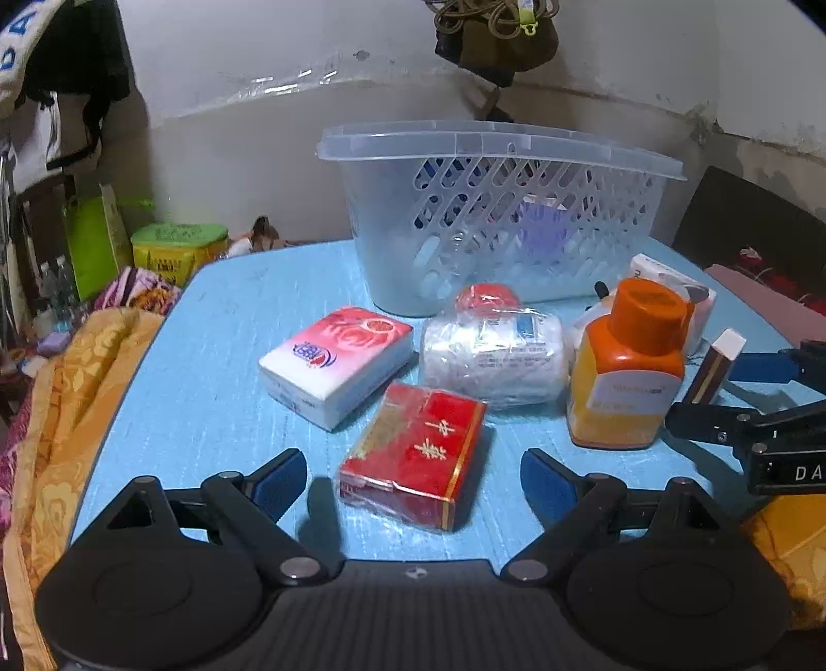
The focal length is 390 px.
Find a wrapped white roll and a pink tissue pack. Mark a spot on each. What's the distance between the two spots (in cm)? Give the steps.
Wrapped white roll: at (493, 359), depth: about 16.7 cm
Pink tissue pack: at (336, 359), depth: about 18.3 cm
Difference in the image plane: about 7.2 cm
Depth difference = 18.3 - 16.7 = 1.6 cm
Total distance = sqrt(difference in the image plane^2 + depth difference^2) = sqrt(7.2^2 + 1.6^2) = 7.4 cm
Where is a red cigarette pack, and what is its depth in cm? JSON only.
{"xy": [416, 454], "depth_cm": 14.1}
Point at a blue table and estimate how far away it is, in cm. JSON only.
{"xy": [207, 387], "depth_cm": 20.8}
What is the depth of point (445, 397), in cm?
16.2
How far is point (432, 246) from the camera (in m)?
0.225
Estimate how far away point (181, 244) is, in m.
0.800
